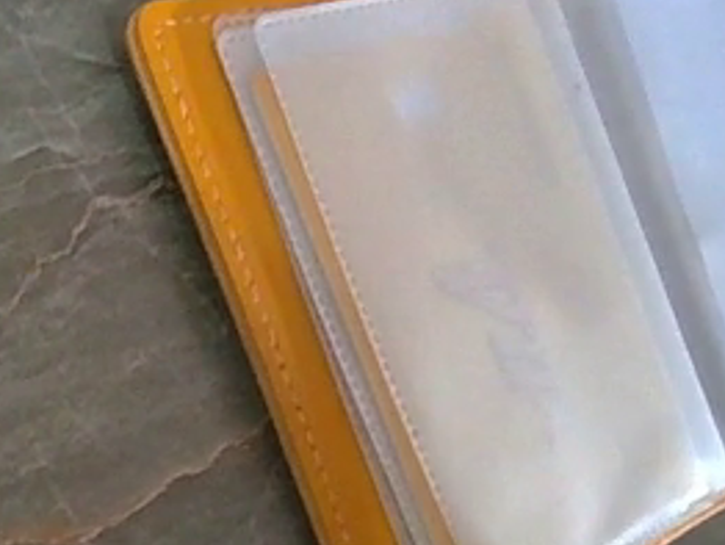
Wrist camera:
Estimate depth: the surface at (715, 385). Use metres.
0.189
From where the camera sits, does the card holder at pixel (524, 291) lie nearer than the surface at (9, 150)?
No
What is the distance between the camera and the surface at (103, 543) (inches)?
5.4
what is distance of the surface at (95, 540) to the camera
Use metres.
0.136
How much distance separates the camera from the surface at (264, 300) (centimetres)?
14.8
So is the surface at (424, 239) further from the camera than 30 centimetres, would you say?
No
